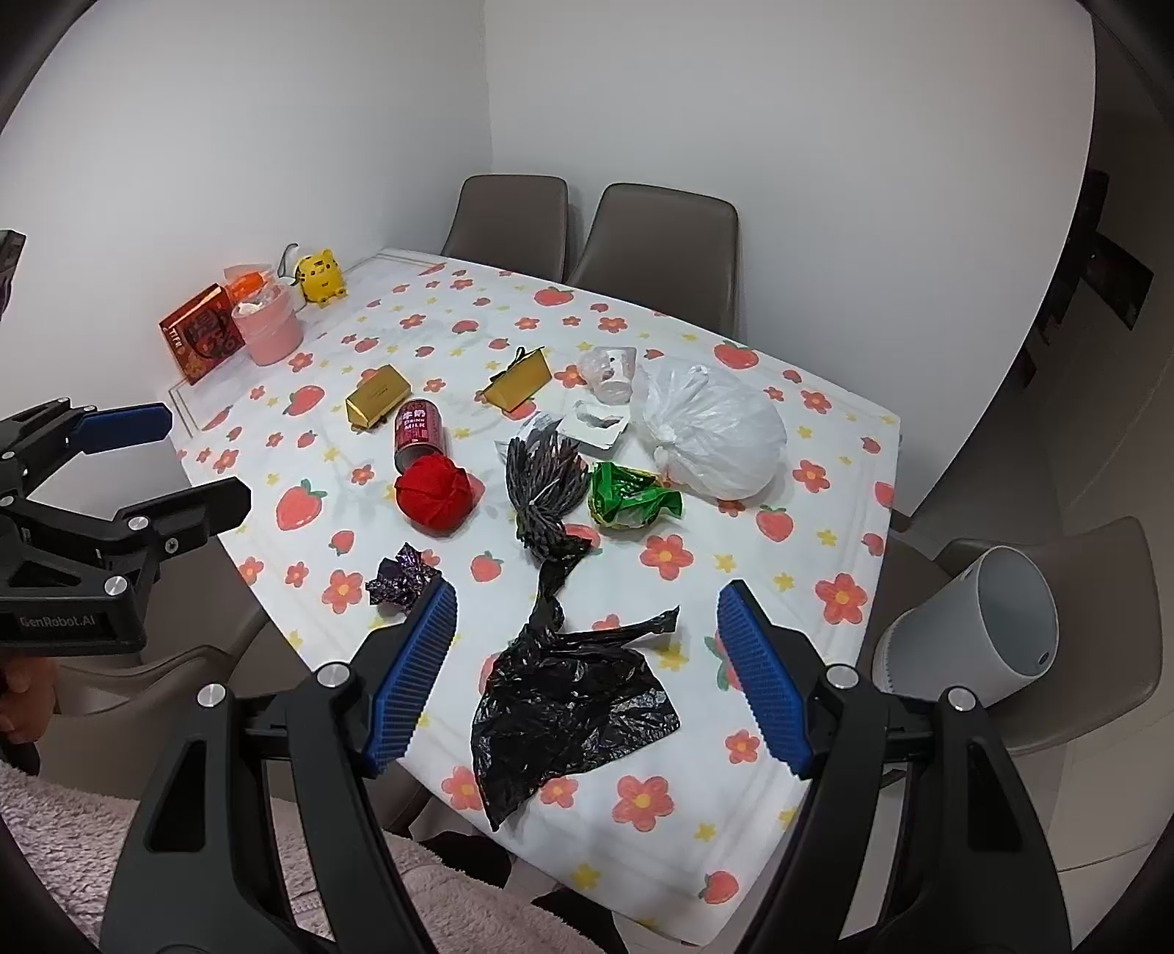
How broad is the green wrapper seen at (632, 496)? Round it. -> 7 centimeters.
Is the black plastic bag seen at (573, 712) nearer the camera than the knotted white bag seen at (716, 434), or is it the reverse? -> The black plastic bag.
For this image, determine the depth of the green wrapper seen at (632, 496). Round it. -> 45 centimeters.
